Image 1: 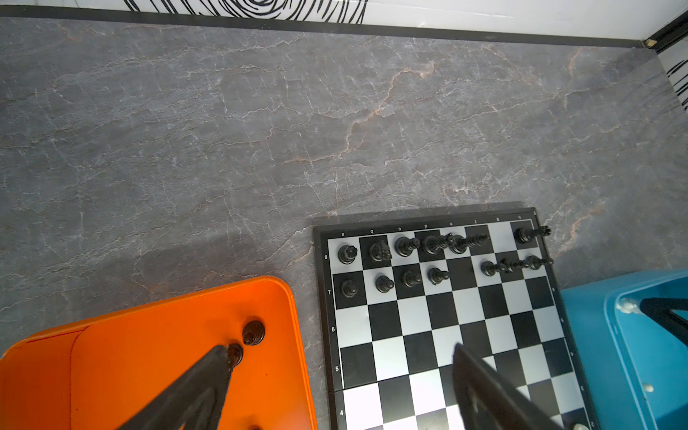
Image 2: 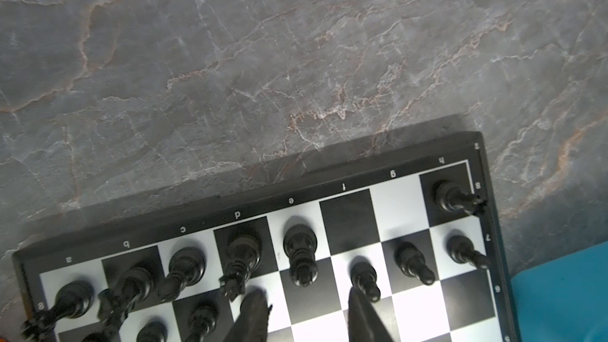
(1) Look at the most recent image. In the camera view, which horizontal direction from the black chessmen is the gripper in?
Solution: right
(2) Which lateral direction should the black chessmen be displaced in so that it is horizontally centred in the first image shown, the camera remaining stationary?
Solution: left
